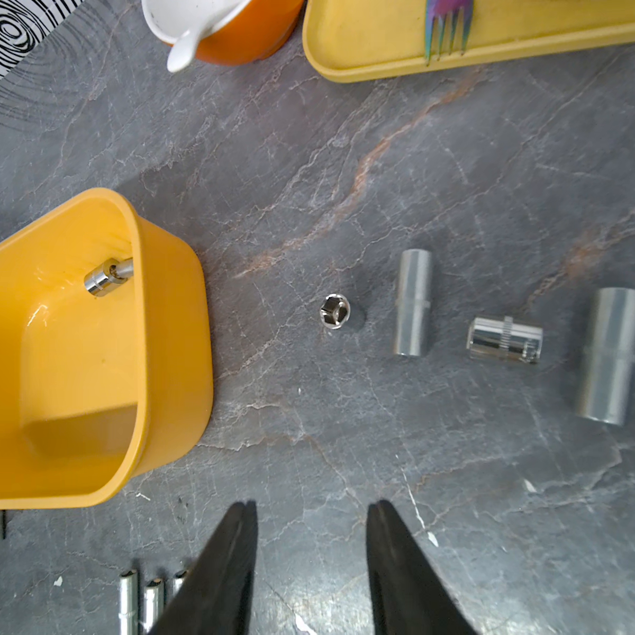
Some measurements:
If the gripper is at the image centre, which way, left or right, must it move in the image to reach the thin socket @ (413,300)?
right

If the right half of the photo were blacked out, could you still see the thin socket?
no

